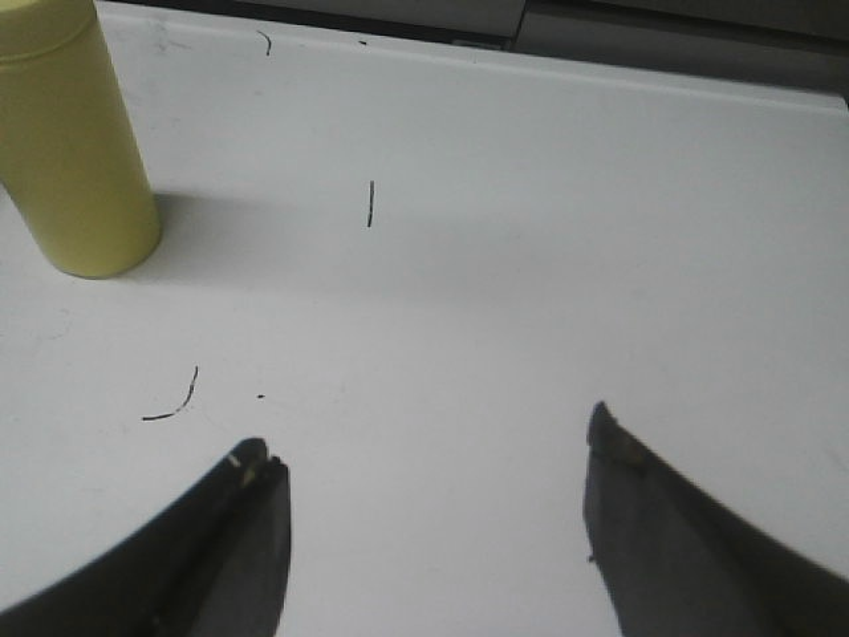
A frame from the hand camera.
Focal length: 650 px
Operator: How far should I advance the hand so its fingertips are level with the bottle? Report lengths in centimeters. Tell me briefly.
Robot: Roughly 19.8 centimeters.
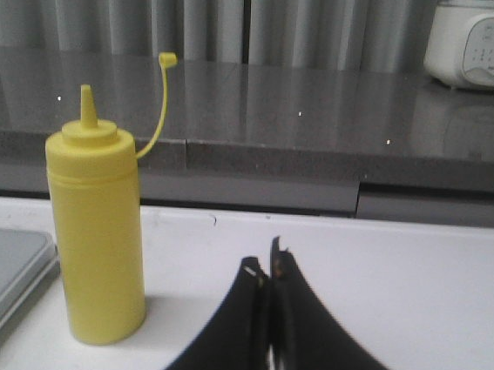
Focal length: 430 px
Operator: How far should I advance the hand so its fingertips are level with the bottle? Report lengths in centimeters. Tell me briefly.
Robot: Roughly 18.1 centimeters.
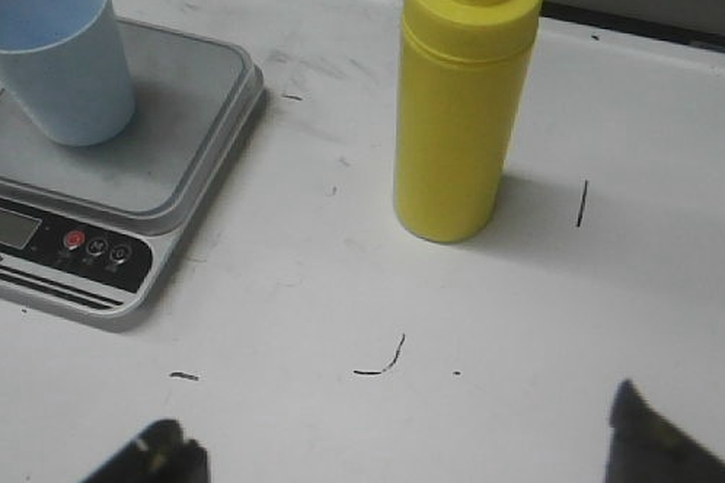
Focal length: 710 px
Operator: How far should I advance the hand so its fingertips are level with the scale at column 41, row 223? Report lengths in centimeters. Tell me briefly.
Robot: Roughly 29.7 centimeters.
